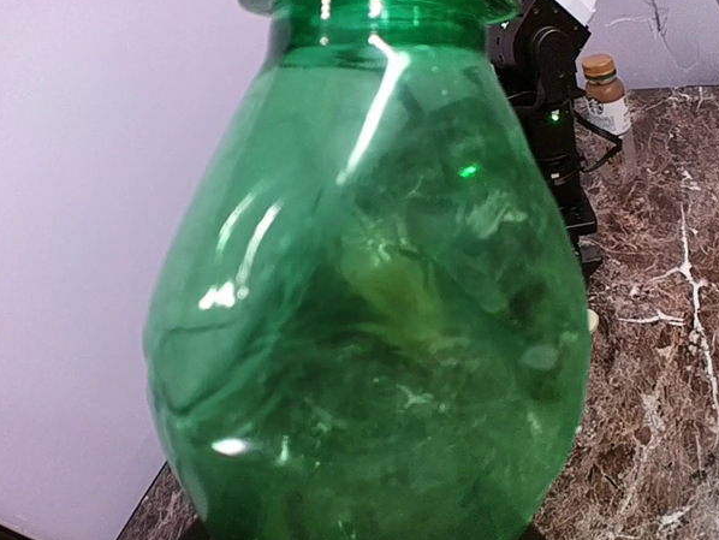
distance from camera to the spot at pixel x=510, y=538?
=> 6.1 centimetres
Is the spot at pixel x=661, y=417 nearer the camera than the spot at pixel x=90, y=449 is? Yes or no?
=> yes
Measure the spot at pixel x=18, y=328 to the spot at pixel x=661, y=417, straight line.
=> 74.1 centimetres
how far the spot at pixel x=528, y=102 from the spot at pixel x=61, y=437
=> 70.4 centimetres
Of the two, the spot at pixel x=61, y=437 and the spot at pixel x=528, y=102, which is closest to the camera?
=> the spot at pixel x=528, y=102
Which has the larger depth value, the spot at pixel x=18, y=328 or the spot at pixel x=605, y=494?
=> the spot at pixel x=18, y=328
